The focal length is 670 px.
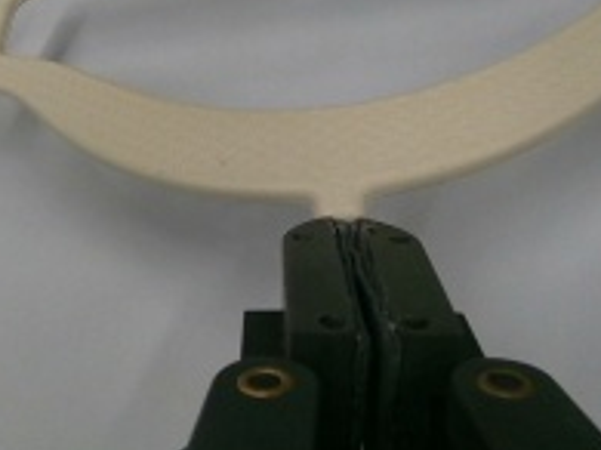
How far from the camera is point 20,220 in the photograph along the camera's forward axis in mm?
148

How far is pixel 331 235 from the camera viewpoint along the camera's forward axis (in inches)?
3.76

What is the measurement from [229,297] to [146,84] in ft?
0.18

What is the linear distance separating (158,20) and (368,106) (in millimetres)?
77

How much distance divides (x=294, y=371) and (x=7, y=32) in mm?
136

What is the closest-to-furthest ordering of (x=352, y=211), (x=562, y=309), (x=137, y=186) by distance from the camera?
(x=352, y=211), (x=562, y=309), (x=137, y=186)

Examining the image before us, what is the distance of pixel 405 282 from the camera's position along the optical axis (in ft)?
0.28

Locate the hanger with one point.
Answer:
(288,146)

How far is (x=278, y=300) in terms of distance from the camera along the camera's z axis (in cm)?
12.4

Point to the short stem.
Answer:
(337, 195)

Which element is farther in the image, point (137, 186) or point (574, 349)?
point (137, 186)

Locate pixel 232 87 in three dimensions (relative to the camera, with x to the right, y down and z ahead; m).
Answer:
(-0.015, -0.031, 0.150)

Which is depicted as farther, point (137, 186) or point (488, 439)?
point (137, 186)

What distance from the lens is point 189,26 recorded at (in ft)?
0.52

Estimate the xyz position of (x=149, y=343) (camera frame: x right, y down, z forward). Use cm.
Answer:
(-3.0, 2.4, 13.3)

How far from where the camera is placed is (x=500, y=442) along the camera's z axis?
6.3cm

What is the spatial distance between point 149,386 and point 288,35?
0.271 ft

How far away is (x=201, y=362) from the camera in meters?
0.13

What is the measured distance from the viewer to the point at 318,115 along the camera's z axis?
107mm
